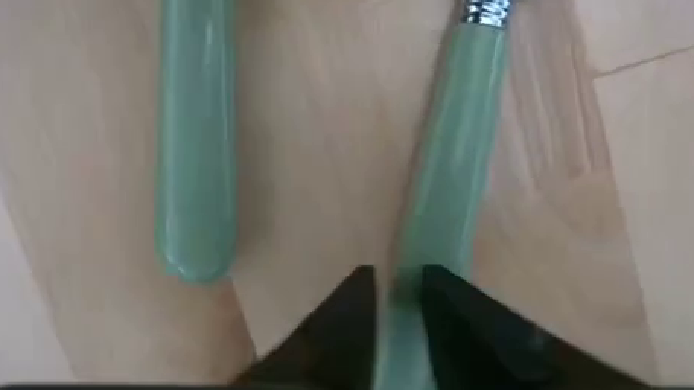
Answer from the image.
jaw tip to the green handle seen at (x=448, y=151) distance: 34 mm
